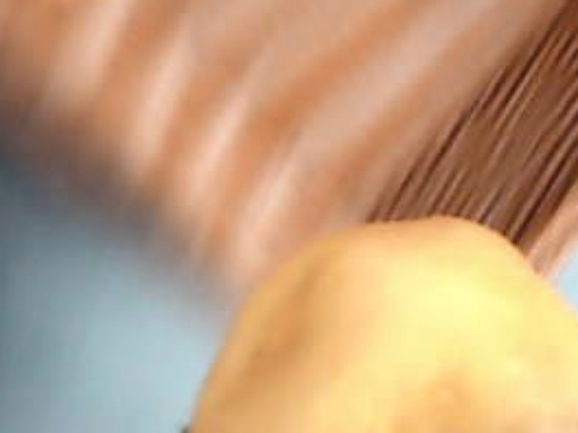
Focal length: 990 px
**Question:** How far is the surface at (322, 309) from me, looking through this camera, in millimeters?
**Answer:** The surface at (322, 309) is at a depth of 114 mm.

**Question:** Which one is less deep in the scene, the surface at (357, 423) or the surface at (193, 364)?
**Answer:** Of the surface at (357, 423) and the surface at (193, 364), the camera is closer to the surface at (357, 423).

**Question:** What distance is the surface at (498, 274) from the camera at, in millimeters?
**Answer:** The distance between the lens and the surface at (498, 274) is 118 mm.

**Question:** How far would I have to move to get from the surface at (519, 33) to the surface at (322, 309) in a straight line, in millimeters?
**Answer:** Going straight from the surface at (519, 33) to the surface at (322, 309) covers 260 mm.

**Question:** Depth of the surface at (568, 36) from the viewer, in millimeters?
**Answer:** Judging by eye, the surface at (568, 36) is 344 mm from the camera.

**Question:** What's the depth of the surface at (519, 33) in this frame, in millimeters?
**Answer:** The surface at (519, 33) has a depth from the camera of 351 mm.

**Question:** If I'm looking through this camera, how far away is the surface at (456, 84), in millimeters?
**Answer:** The distance from the camera to the surface at (456, 84) is 340 mm.

